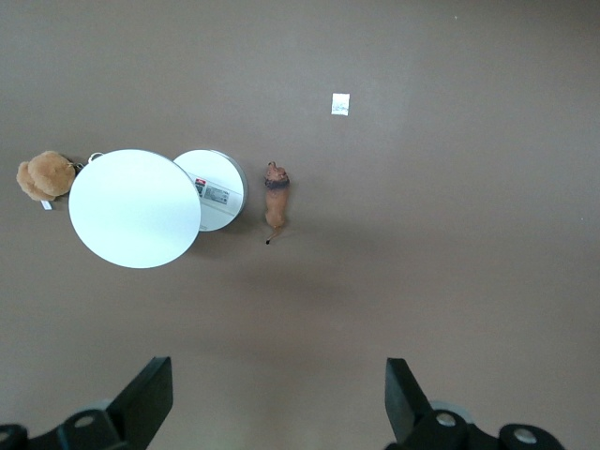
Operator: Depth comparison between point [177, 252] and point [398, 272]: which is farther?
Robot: point [398, 272]
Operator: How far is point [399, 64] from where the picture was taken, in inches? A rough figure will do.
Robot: 20 inches
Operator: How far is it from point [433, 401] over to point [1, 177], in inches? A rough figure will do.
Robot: 30 inches
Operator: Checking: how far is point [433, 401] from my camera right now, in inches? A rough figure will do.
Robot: 23 inches
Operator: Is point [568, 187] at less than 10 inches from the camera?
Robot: nope
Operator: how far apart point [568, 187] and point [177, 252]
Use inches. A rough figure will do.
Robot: 22 inches
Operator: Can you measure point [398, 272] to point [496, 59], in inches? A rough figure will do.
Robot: 13 inches
